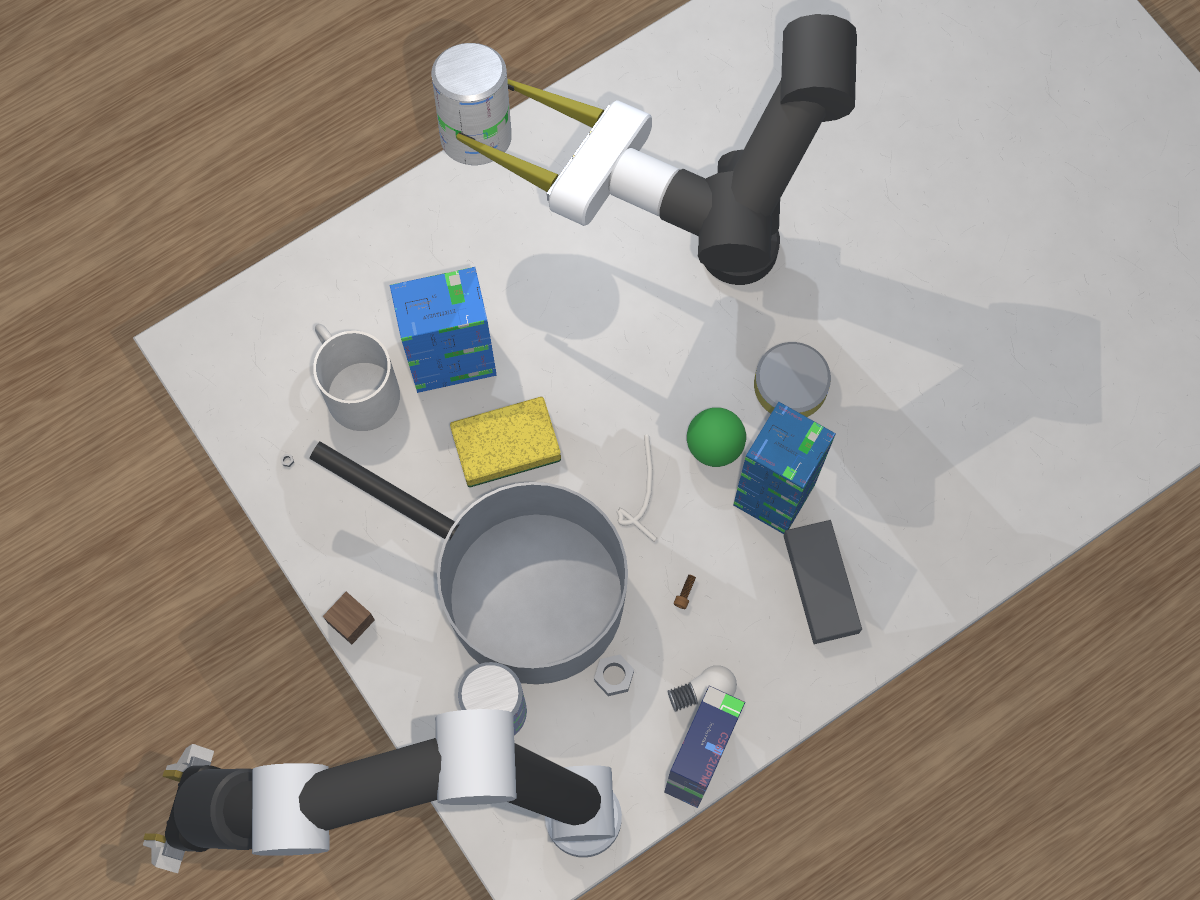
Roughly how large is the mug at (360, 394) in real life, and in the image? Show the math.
Physical size ≈ 11.5 cm
Edges: (340, 333), (372, 429)
Apparent size = √((372 - 340)² + (429 - 333)²) = 101 px
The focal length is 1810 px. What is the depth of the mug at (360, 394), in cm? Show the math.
Depth = focal length · physical size / apparent size = 1810 · 11.5 / 101 = 206.1 cm
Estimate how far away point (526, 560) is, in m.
2.014
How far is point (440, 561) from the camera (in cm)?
190.0
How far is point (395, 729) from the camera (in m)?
1.963
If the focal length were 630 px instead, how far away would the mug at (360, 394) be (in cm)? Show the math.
Depth = focal length · physical size / apparent size = 630 · 11.5 / 101 = 71.7 cm
